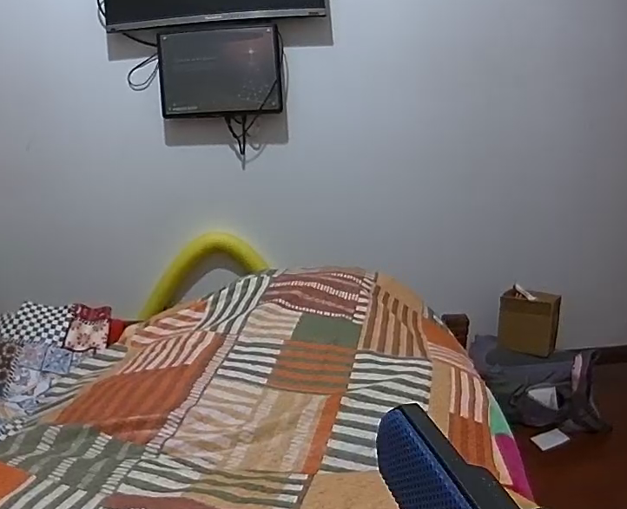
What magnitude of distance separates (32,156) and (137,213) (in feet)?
1.470

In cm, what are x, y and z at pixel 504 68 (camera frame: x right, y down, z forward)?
(70.2, -62.5, 171.4)

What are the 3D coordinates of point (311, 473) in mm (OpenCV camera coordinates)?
(9, 260, 611)

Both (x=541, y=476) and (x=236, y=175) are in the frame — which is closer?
(x=541, y=476)

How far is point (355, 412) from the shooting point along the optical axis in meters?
0.693

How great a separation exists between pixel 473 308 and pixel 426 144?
0.610 meters

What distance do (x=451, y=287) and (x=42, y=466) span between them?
62.58 inches

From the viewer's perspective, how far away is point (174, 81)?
1.607 meters

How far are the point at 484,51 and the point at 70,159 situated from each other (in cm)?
149.8

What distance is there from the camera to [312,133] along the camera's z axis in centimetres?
174.3

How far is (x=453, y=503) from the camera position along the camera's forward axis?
0.304 feet

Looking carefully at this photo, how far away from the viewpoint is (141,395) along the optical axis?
2.306ft

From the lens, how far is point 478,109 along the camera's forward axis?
1746mm

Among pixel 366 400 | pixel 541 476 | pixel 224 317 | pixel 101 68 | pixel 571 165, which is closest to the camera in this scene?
pixel 366 400

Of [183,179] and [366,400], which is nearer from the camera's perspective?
[366,400]

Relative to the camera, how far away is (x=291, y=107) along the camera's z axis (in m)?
1.718

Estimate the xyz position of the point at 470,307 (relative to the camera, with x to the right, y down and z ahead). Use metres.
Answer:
(0.587, 0.186, 1.921)

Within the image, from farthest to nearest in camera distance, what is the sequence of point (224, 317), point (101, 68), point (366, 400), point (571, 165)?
point (571, 165), point (101, 68), point (224, 317), point (366, 400)

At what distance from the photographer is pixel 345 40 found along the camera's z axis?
1.673 m

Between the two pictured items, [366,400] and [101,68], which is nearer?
[366,400]

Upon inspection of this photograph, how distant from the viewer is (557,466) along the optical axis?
1427 millimetres

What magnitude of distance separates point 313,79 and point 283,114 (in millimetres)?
155

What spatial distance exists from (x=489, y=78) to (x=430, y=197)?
465mm
